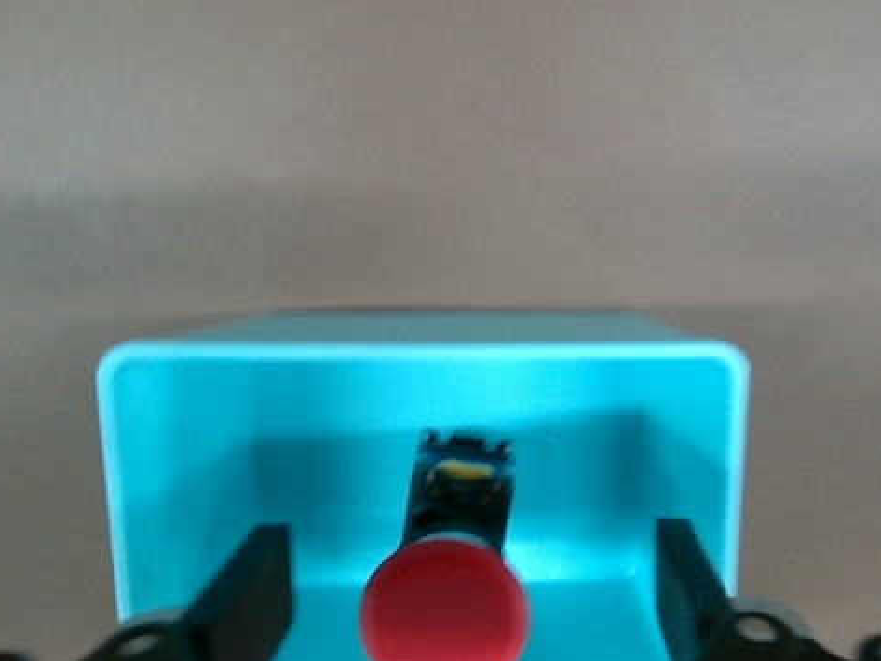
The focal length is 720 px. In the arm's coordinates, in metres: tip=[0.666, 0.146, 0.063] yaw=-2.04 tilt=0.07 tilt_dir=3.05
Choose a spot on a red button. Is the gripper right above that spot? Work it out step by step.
Red button: pixel (446, 624)
Spot straight below the gripper: (476, 547)
Gap right in the picture ~ -0.007 m
Gap up in the picture ~ -0.013 m
Picture right, in the arm's axes = (cos(yaw), sin(yaw)) = (cos(-2.04), sin(-2.04)) = (-0.452, -0.892)
Picture up, in the arm's axes = (-sin(yaw), cos(yaw)) = (0.892, -0.452)
Move = gap right * picture right + gap up * picture up = -0.007 * (-0.452, -0.892) + (-0.013) * (0.892, -0.452) = (-0.008, 0.012) m
New position = tip + move = (0.666, 0.146) + (-0.008, 0.012) = (0.658, 0.158) m
Distance to move = sqrt((-0.008)**2 + 0.012**2) = 0.014 m
Lined up (within 0.02 m)? 0.014 < 0.02, so yes
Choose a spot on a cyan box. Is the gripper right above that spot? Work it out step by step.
Cyan box: pixel (423, 350)
Spot straight below the gripper: (476, 547)
Gap right in the picture ~ -0.011 m
Gap up in the picture ~ 0.044 m
Picture right, in the arm's axes = (cos(yaw), sin(yaw)) = (cos(-2.04), sin(-2.04)) = (-0.452, -0.892)
Picture up, in the arm's axes = (-sin(yaw), cos(yaw)) = (0.892, -0.452)
Move = gap right * picture right + gap up * picture up = -0.011 * (-0.452, -0.892) + 0.044 * (0.892, -0.452) = (0.044, -0.010) m
New position = tip + move = (0.666, 0.146) + (0.044, -0.010) = (0.710, 0.136) m
Distance to move = sqrt(0.044**2 + (-0.010)**2) = 0.045 m
Lined up (within 0.02 m)? 0.045 >= 0.02, so no
